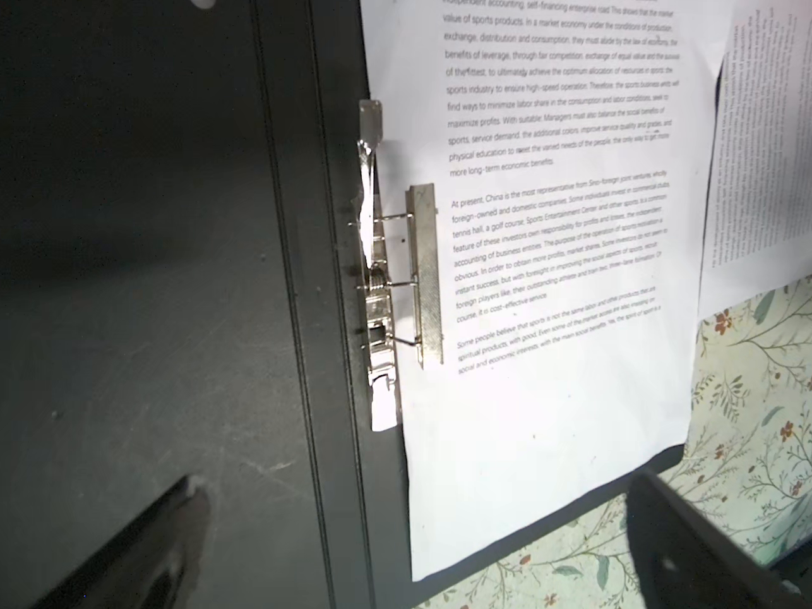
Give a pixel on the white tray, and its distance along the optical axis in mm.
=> not in the image
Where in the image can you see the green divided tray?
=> no green divided tray visible
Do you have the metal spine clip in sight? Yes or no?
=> yes
